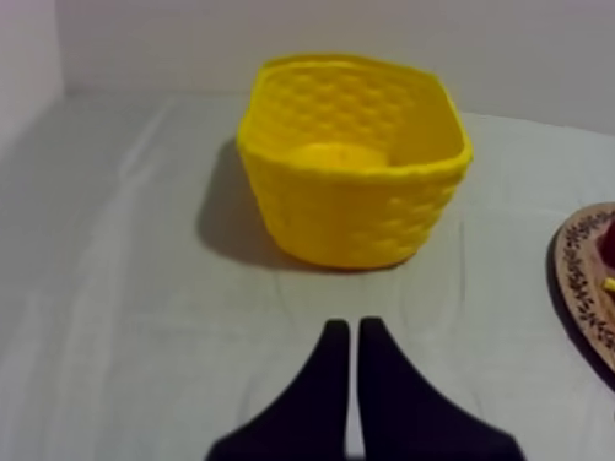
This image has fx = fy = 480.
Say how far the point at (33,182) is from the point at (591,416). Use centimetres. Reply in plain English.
About 62.2cm.
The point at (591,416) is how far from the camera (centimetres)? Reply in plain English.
About 29.9cm from the camera.
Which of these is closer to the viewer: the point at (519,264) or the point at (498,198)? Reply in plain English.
The point at (519,264), it seems.
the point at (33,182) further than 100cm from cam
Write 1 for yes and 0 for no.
0
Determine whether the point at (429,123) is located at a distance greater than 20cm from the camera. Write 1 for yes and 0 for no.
1
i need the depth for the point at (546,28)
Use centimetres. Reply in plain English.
It's roughly 58.5cm from the lens.
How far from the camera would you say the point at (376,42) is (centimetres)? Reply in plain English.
62.8cm.
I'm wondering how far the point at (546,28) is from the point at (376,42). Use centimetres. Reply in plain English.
Close to 25.7cm.
